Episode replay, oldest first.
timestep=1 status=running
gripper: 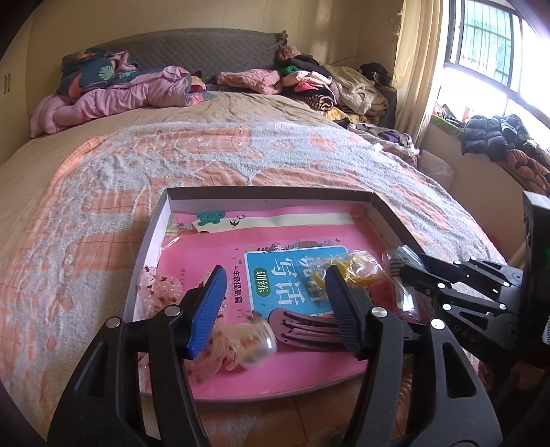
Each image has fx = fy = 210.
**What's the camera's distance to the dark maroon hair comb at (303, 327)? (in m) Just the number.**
0.154

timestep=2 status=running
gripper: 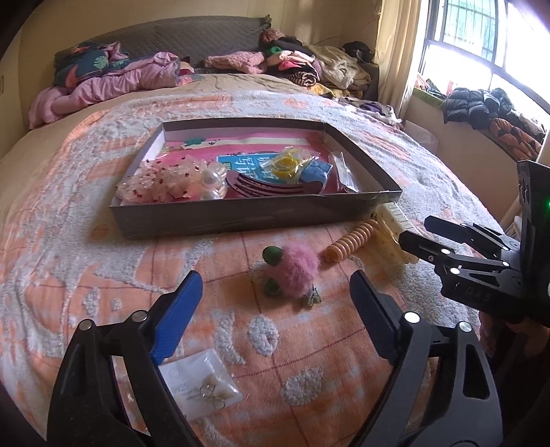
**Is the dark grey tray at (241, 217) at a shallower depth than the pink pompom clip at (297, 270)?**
No

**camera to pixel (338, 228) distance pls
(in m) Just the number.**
0.207

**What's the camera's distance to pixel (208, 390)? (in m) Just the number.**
0.087

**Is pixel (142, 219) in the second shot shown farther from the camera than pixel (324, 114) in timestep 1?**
No

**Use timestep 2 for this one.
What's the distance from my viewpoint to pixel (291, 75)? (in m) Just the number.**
1.342

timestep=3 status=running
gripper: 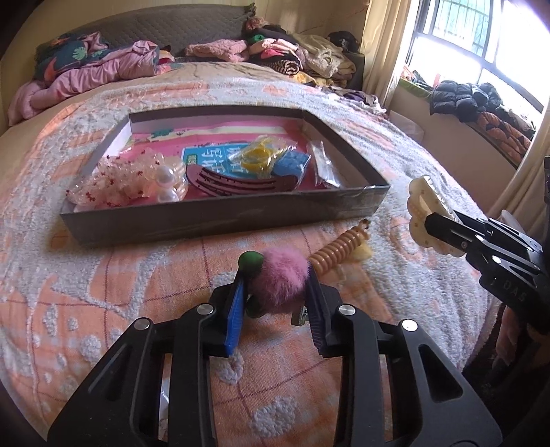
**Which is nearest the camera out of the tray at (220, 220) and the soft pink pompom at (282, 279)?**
soft pink pompom

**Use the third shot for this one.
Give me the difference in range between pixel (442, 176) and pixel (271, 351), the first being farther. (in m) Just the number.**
0.249

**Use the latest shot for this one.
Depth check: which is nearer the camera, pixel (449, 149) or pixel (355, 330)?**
pixel (355, 330)

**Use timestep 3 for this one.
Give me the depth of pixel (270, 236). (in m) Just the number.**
0.167

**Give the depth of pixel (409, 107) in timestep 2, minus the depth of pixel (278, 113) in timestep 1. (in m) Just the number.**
0.503

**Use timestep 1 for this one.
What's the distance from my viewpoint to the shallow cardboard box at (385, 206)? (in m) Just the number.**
0.278

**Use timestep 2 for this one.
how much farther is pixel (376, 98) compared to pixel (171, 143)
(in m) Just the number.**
1.192

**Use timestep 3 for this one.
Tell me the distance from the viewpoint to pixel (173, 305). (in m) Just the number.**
0.115

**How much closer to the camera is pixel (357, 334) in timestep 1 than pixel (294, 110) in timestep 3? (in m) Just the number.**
0.259

